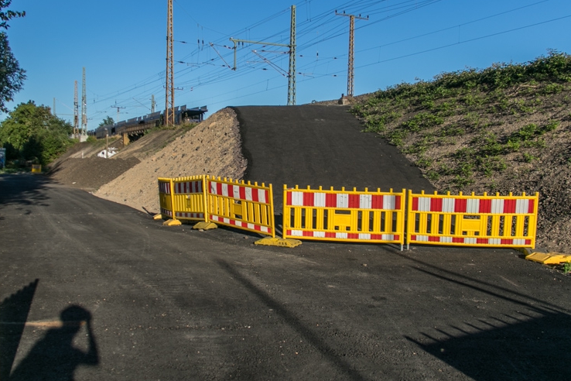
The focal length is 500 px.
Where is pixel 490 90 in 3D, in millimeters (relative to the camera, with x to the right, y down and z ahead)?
(9305, -4521, 22894)

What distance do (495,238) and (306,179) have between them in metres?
9.31

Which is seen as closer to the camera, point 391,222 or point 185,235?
point 391,222

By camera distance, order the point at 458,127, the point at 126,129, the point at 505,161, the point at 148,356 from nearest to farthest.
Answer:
the point at 148,356, the point at 505,161, the point at 458,127, the point at 126,129

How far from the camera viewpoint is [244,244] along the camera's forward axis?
11.3 meters

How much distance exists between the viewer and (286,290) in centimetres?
756

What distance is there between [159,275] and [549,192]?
33.7 feet

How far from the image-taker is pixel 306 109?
3033cm

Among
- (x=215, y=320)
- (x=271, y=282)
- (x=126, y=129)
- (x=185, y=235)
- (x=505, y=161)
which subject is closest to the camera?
(x=215, y=320)

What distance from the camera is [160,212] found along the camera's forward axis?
58.1ft

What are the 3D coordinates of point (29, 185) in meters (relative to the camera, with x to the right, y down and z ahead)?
(-18.72, -0.37, 36.09)

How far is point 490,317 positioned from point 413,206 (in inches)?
170

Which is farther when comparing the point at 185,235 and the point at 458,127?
the point at 458,127

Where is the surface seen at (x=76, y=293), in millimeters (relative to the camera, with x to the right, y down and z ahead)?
(-3034, 1482, 7232)

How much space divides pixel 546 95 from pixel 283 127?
12298mm

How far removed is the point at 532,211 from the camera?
1052 cm

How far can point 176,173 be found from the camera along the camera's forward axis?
84.2 ft

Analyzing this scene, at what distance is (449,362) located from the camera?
5.13 m

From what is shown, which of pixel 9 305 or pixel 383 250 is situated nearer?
pixel 9 305

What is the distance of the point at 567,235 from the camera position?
1093cm

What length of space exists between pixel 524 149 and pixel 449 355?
1320 cm

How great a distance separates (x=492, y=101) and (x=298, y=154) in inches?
339

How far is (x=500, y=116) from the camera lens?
19979 mm
